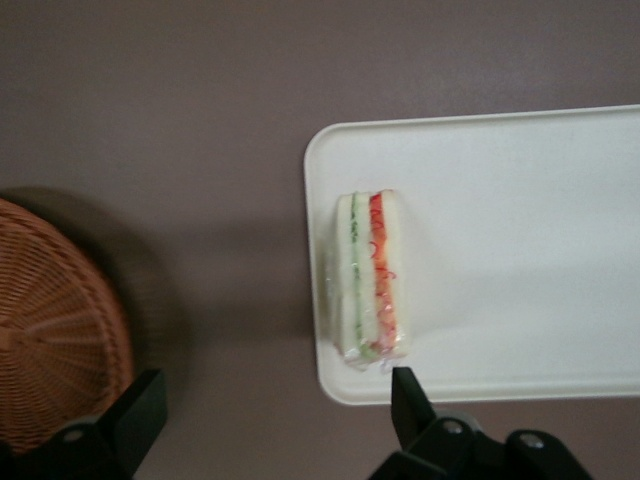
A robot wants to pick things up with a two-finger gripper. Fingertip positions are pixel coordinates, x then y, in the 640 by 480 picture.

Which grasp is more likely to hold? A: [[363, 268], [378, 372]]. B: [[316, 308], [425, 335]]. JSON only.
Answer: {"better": "B", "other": "slips"}

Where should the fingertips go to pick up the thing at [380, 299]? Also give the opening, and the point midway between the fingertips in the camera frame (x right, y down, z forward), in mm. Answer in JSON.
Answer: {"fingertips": [[323, 308], [418, 300]], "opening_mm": 73, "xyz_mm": [37, 45, 299]}

